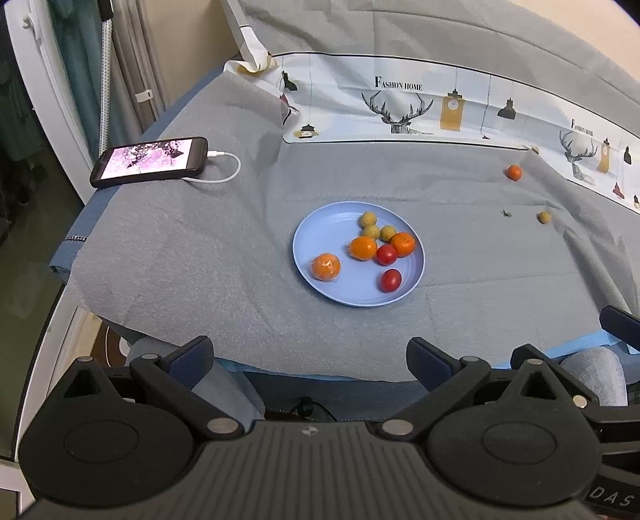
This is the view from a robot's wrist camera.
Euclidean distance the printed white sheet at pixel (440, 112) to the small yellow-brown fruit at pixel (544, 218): 38 cm.
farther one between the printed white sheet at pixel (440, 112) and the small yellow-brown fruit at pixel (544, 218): The printed white sheet.
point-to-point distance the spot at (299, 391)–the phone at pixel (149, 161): 36 cm.
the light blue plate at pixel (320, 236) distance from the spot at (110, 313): 32 cm.
